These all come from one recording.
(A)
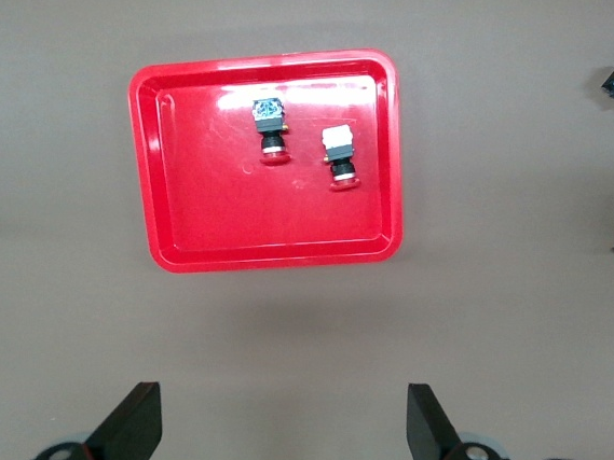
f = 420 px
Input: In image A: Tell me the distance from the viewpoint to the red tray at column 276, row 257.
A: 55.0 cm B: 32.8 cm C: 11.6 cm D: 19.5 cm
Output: A
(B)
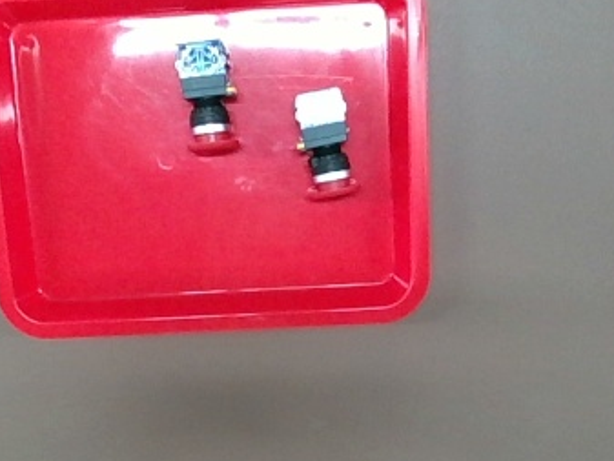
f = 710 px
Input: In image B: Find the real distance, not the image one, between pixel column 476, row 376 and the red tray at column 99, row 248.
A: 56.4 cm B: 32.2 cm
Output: B
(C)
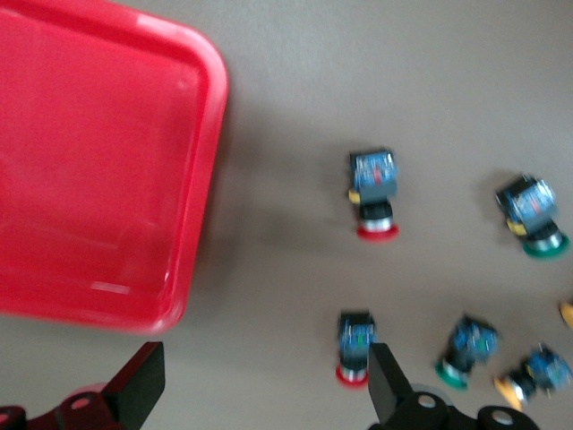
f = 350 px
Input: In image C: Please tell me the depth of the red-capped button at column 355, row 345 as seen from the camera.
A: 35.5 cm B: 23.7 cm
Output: A
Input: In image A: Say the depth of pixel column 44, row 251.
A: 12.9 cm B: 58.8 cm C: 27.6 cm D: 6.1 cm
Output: B
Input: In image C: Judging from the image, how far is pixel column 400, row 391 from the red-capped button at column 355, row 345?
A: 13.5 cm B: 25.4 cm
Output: B
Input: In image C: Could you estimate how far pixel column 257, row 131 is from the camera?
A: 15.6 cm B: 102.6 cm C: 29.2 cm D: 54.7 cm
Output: C
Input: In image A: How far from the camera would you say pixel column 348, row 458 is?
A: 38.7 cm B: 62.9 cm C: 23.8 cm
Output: B
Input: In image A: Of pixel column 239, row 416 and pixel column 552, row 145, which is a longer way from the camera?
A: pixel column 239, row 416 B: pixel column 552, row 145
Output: A
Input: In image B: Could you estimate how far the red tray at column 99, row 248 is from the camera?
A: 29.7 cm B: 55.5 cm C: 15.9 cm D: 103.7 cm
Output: B
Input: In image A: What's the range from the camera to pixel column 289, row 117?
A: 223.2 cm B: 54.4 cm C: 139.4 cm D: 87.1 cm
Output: B
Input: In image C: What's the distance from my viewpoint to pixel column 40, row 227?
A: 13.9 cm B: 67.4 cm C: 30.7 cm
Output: C
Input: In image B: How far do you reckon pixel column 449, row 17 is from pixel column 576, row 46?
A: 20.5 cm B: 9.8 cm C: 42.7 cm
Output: B
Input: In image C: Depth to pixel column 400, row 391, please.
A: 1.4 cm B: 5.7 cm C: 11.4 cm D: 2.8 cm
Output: C
